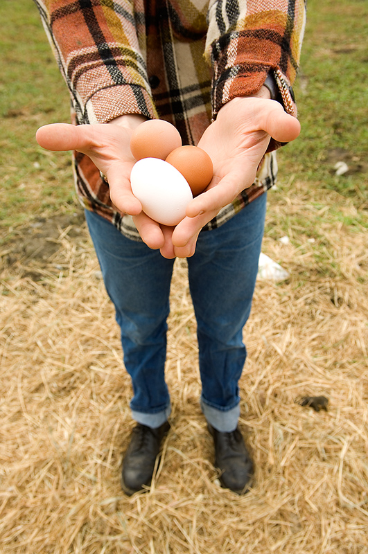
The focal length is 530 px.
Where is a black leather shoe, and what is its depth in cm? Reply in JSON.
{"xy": [141, 457], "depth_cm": 155.0}
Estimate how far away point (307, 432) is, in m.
1.615
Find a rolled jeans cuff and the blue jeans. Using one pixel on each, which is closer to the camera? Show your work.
Rolled jeans cuff: pixel (221, 417), depth ~ 151.8 cm
Blue jeans: pixel (211, 305), depth ~ 129.5 cm
Comparison: 129.5 < 151.8
Answer: blue jeans
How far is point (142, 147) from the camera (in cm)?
107.5
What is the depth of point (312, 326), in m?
1.926
